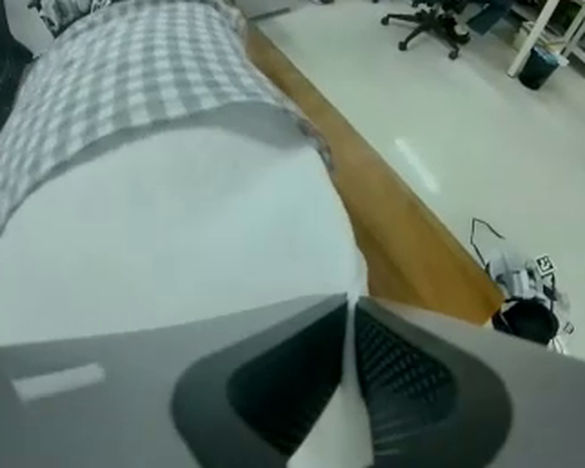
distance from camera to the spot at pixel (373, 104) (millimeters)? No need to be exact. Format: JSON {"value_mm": 1245}
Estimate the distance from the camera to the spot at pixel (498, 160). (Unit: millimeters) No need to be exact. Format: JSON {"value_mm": 1052}
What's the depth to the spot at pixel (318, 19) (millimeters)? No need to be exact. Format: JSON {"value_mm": 1576}
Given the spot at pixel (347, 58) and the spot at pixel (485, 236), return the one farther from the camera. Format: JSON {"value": "spot at pixel (347, 58)"}
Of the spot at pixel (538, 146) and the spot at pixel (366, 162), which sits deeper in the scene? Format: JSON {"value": "spot at pixel (538, 146)"}
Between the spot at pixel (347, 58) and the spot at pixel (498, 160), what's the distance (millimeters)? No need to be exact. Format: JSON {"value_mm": 1032}
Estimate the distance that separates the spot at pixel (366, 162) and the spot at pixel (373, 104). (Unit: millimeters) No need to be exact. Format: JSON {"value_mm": 1063}
